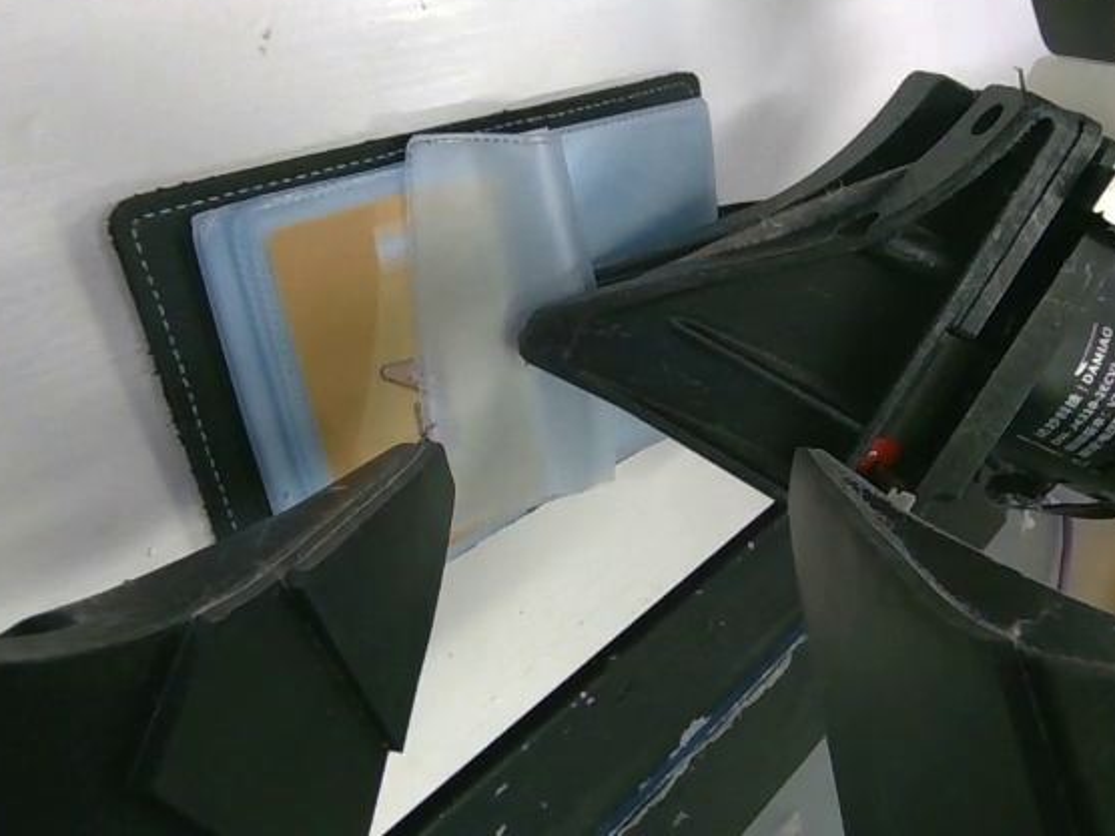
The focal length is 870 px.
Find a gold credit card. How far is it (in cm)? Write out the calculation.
Pixel: (339, 255)
Edges: (298, 356), (414, 323)
Size in the image = √((414 - 298)² + (356 - 323)²) = 121 px
Actual size ≈ 2.5 cm
Distance = focal length · actual size / size in the image = 870 · 2.5 / 121 = 18.0 cm
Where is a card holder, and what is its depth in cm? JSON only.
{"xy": [155, 215], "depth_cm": 15.5}
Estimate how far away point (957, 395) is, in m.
0.183
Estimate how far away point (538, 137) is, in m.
0.210
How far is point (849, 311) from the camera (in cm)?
18.8
